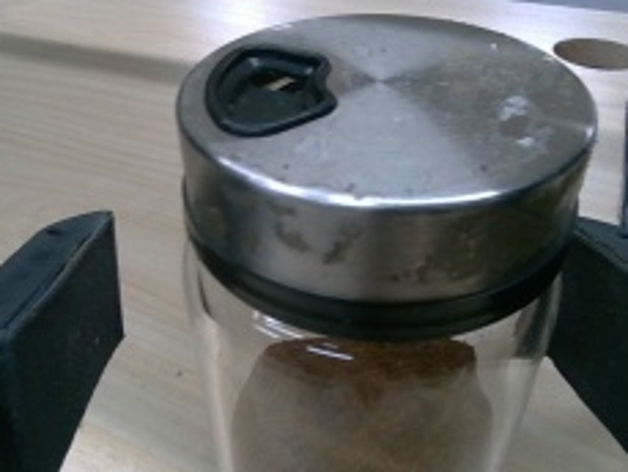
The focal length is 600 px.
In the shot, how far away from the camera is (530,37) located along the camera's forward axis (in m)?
0.386

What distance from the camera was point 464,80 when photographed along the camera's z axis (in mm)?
79

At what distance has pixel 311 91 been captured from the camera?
0.257 feet

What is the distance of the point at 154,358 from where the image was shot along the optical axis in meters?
0.181

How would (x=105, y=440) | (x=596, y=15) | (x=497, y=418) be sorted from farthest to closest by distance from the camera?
(x=596, y=15), (x=105, y=440), (x=497, y=418)

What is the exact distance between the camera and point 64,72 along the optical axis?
341 mm

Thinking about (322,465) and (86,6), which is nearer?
(322,465)

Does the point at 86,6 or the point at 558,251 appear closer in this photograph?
the point at 558,251

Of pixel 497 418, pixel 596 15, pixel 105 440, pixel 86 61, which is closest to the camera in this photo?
pixel 497 418

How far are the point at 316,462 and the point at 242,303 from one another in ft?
0.076

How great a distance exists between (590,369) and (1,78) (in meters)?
0.353

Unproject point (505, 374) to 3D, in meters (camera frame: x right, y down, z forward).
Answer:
(0.022, 0.016, 0.071)

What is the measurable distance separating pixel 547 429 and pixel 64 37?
14.65 inches

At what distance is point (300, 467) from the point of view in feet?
0.249

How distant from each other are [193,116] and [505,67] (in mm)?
41

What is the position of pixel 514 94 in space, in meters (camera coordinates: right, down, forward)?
(0.025, -0.018, 0.077)

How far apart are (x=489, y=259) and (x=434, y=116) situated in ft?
0.063

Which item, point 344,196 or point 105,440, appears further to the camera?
point 105,440

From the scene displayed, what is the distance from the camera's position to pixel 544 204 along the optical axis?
0.214ft

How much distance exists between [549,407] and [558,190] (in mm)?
123

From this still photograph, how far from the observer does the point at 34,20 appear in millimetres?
414

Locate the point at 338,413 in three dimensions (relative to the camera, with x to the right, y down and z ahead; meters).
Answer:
(0.003, 0.023, 0.080)

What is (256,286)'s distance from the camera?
0.235ft
